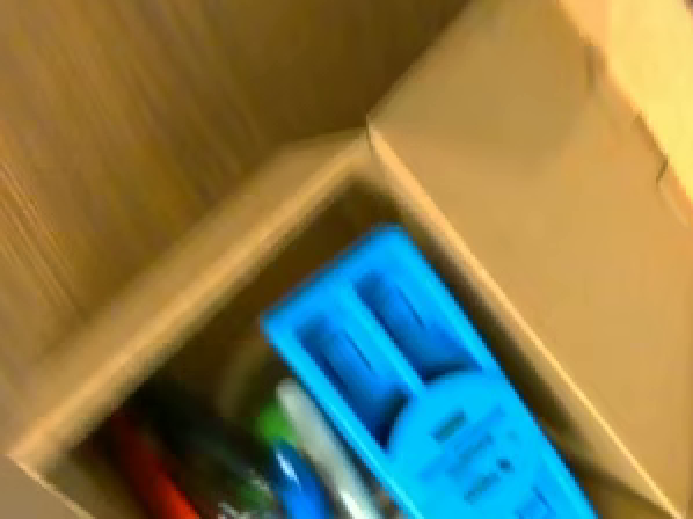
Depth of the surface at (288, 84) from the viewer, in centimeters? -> about 31.8 cm
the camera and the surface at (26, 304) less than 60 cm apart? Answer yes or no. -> yes
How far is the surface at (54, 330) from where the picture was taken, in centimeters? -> about 29.7 cm
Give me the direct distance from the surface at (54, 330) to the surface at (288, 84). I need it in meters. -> about 0.134 m
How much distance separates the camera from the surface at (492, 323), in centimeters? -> about 25.2 cm
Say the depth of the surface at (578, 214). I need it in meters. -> about 0.278 m
